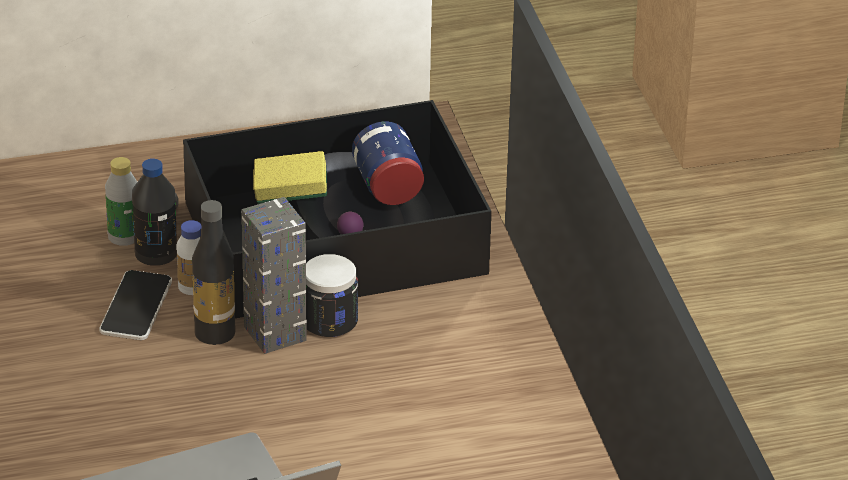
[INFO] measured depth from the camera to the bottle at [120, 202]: 4.67 meters
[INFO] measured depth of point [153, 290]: 4.62 meters
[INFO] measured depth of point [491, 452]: 4.36 meters
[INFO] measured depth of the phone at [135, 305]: 4.59 meters
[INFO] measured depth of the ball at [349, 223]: 4.64 meters
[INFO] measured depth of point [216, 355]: 4.52 meters
